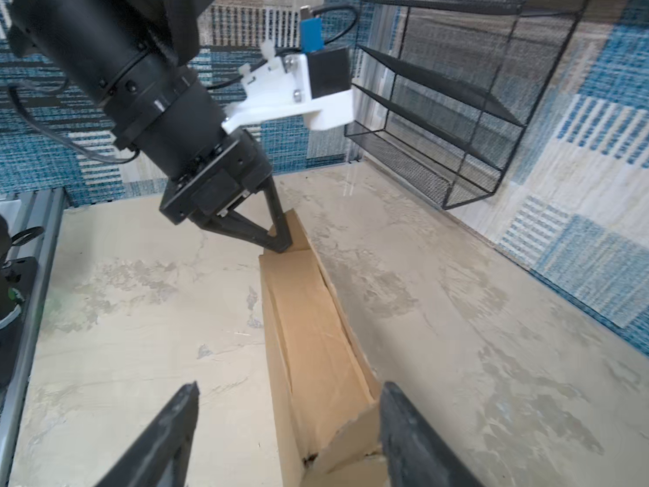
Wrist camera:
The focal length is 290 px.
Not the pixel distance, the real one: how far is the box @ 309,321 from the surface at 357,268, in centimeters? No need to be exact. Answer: Somewhere around 30 centimeters.
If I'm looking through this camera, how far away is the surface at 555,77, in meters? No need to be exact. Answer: Around 0.50 meters.
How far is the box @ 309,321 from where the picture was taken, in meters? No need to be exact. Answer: Roughly 0.20 meters.
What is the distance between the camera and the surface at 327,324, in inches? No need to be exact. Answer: It's roughly 8 inches from the lens.
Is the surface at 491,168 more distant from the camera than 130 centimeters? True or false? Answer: false
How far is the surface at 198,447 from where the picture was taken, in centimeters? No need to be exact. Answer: 27 centimeters, roughly.
